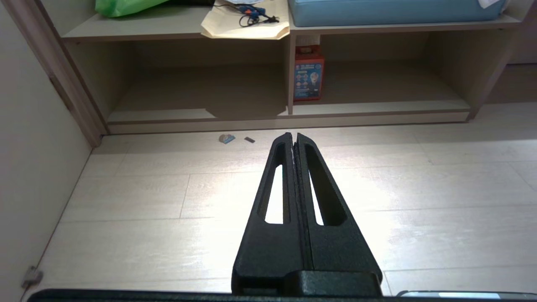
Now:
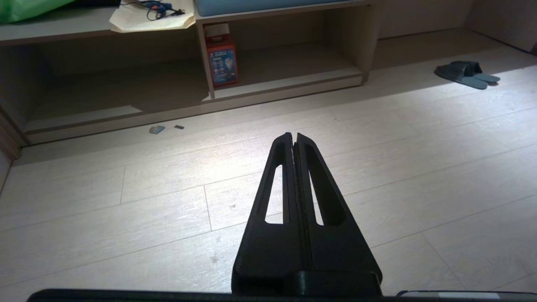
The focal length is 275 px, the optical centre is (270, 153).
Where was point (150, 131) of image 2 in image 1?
[220, 139]
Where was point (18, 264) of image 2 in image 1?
[79, 262]
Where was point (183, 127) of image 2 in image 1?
[253, 141]
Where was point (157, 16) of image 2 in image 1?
[249, 22]
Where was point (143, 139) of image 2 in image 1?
[212, 148]
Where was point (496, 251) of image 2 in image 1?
out of view
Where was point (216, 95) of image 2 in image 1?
[294, 111]
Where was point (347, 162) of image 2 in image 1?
[441, 222]
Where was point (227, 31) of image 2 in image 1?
[318, 41]
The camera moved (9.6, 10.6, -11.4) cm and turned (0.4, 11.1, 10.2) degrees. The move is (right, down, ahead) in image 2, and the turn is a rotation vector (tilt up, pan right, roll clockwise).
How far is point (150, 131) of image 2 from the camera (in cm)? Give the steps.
Match in image 1: (220, 139)
Lens distortion: small
With the camera's turn undone = (220, 139) rotated by (-0.4, -11.1, -10.2) degrees = (161, 155)
Parallax in y = 155 - 131 = 24 px
Pixels from centre = 155 - 153 = 2 px
Depth = (focal length * move down - pixels from centre * move ahead) / parallax = (275 * 10.6 - 2 * (-11.4)) / 24 = (2915 - (-22.8)) / 24 = 2937.8 / 24 = 122.4 cm
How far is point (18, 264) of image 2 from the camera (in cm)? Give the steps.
Match in image 1: (79, 262)
Lens distortion: small
With the camera's turn undone = (79, 262) rotated by (-0.4, -11.1, -10.2) degrees = (15, 326)
Parallax in y = 326 - 264 = 62 px
Pixels from centre = 326 - 153 = 173 px
Depth = (focal length * move down - pixels from centre * move ahead) / parallax = (275 * 10.6 - 173 * (-11.4)) / 62 = (2915 - (-1972.2)) / 62 = 4887.2 / 62 = 78.8 cm
